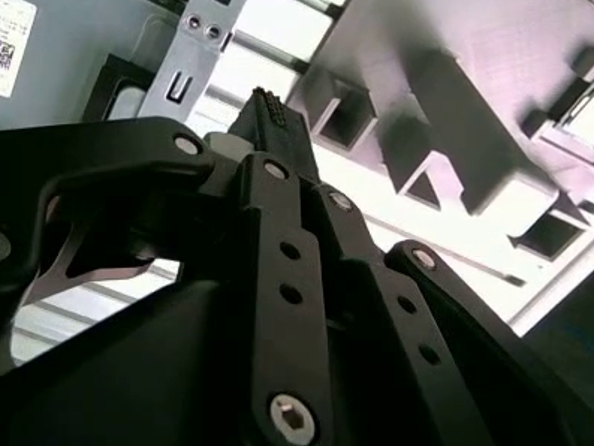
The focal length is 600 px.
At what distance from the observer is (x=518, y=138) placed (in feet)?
1.337

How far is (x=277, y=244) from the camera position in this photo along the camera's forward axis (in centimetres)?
9.7

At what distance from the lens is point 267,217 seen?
0.102 metres

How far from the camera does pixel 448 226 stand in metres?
0.458

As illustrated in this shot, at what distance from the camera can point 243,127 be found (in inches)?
6.31

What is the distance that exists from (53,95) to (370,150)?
0.246 metres

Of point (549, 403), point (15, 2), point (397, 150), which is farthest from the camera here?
point (397, 150)

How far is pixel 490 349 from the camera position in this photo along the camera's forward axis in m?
0.110

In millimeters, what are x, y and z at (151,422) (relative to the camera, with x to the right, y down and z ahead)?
(-16, 22, 67)

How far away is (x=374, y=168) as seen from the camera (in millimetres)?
418

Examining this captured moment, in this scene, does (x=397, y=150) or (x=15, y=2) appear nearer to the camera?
(x=15, y=2)

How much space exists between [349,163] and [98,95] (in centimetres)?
24.7

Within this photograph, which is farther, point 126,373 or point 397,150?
point 397,150

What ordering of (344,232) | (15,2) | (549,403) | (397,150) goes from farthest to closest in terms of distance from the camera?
(397,150) → (15,2) → (344,232) → (549,403)

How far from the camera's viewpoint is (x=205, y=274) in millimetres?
112

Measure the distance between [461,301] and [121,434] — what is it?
0.243 ft

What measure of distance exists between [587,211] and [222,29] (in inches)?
14.50

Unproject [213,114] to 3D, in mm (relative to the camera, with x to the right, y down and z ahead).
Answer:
(-55, -72, 386)

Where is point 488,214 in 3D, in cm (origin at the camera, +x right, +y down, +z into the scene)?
(8.1, -0.4, 26.4)

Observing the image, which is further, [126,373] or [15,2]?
[15,2]

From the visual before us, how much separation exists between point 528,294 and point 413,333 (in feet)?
1.458

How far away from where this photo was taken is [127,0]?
0.185 metres

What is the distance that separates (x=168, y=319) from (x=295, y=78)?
312 millimetres
